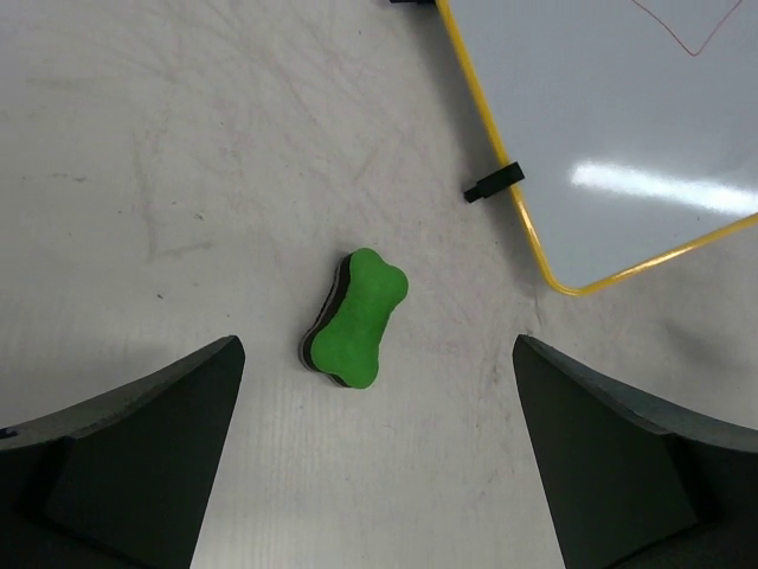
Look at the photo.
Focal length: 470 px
> Ranked by vertical place in the image, with rank 1 nearest the top edge, which of the small red drawing at (x=706, y=40) or the black clip at (x=503, y=178) has the lower-numbered rank? Return JSON.
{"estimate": "the small red drawing"}
> Which is horizontally closer to the left edge of the image, the green eraser at (x=340, y=346) or the small red drawing at (x=706, y=40)? Return JSON.
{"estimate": "the green eraser"}
> Which direction, right or left from the camera's perspective, does the small red drawing at (x=706, y=40) travel if someone pushes it directly away from the green eraser at (x=340, y=346)? Return JSON.
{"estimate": "right"}
